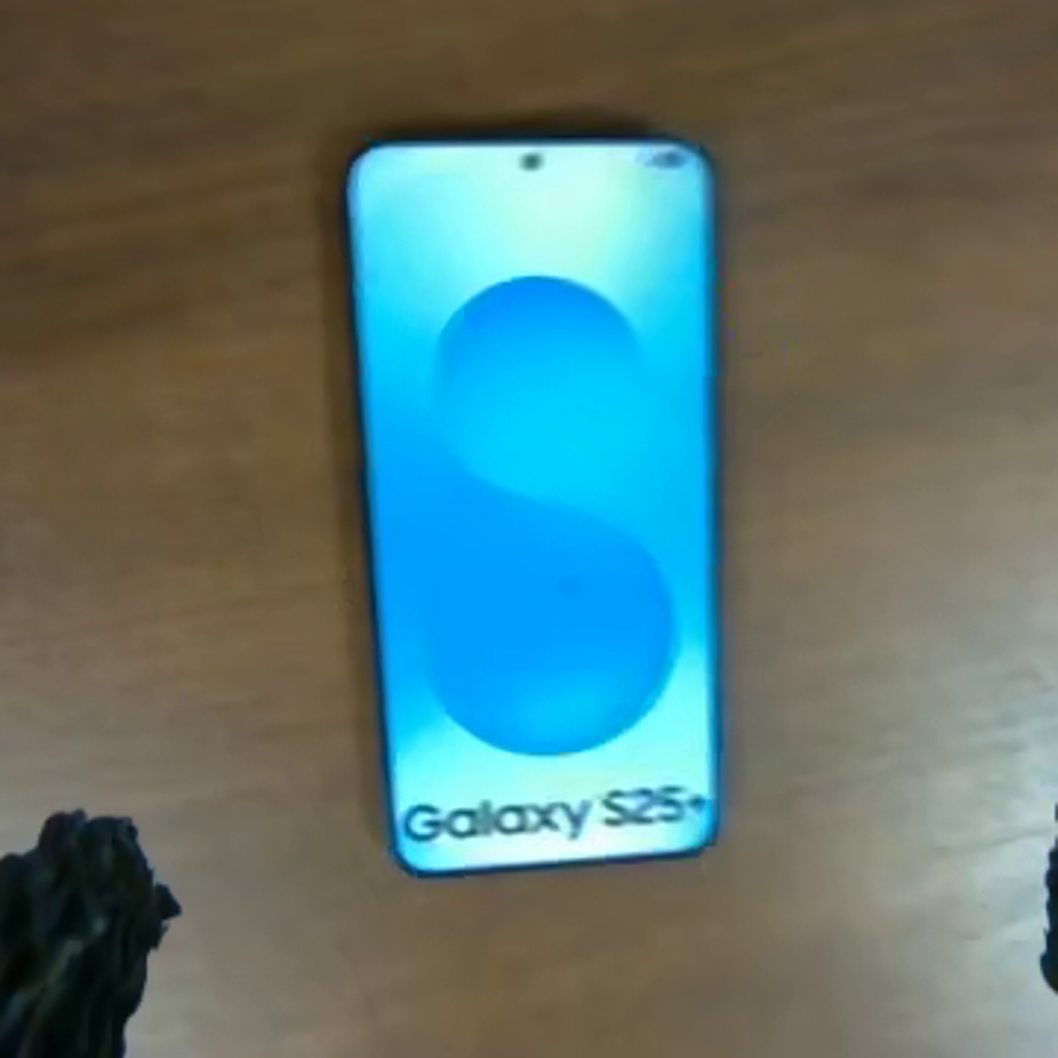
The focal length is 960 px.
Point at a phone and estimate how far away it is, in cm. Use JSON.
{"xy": [530, 239], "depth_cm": 19.5}
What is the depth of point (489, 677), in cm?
20.8
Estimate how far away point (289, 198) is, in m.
0.195
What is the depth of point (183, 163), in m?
0.191
